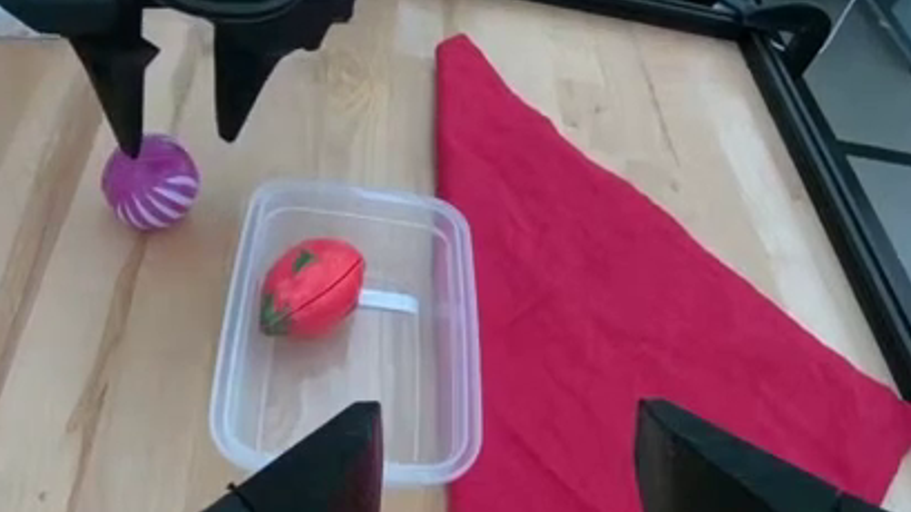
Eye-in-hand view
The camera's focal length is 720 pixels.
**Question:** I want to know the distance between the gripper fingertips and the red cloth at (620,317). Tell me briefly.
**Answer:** The red cloth sits 14.3 inches from the gripper's fingertips.

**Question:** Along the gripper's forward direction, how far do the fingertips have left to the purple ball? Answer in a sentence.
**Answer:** The purple ball lies ahead of the gripper tips, along the gripper axis, by 11.8 inches.

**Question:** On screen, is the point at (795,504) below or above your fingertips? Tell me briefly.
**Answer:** In the photo, the point at (795,504) is below the fingertips.

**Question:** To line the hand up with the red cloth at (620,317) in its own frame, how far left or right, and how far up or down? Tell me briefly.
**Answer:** Shift 4.1 inches to the right and 4.4 inches down.

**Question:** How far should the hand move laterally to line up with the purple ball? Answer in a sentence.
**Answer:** The arm's lateral step to align the jaws with the purple ball is 6.7 inches to the left.

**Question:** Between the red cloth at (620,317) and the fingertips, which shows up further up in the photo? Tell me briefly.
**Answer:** In the photo, the red cloth at (620,317) appears further up.

